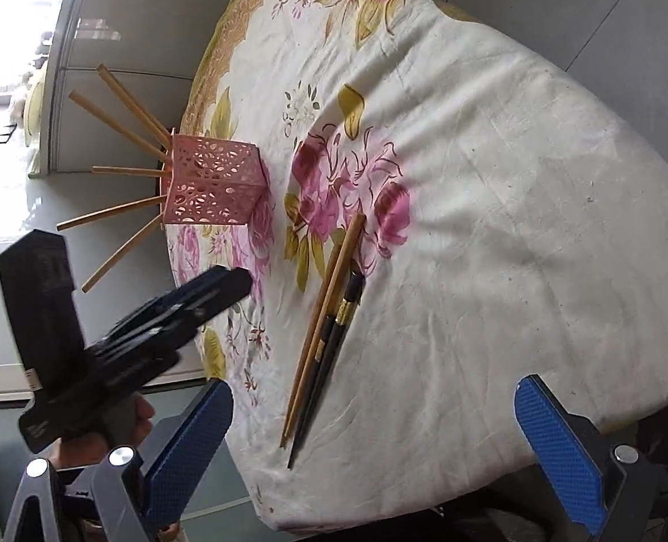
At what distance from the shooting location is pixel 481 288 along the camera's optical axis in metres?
0.163

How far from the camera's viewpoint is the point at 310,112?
29.2 cm

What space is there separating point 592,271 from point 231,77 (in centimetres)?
53.4

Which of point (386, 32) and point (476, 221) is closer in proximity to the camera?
point (476, 221)

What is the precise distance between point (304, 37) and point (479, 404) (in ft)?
1.171

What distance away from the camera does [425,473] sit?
0.192 meters

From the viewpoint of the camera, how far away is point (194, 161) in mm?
324

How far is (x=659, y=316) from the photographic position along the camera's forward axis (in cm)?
9.1

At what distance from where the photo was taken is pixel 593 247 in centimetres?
11.5

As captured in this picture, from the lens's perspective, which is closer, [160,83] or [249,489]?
[249,489]

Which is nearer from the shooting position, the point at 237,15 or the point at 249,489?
the point at 249,489

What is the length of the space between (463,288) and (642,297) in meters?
0.091

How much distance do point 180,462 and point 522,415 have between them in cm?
10.7

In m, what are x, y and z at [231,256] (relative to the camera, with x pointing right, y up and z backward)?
(-0.134, 0.019, -0.445)

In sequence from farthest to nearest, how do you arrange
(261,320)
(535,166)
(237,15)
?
(237,15) > (261,320) > (535,166)

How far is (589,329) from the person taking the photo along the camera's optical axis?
0.116m

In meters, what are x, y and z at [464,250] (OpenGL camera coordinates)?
(0.066, 0.011, -0.171)

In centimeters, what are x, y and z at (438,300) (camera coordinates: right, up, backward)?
(5.7, -1.6, -18.6)

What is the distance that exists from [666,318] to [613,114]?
90 millimetres

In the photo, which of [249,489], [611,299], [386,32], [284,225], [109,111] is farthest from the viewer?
[109,111]

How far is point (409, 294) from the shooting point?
0.667 feet

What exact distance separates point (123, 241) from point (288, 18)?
35.11 inches

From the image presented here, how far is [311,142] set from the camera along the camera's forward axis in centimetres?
27.8
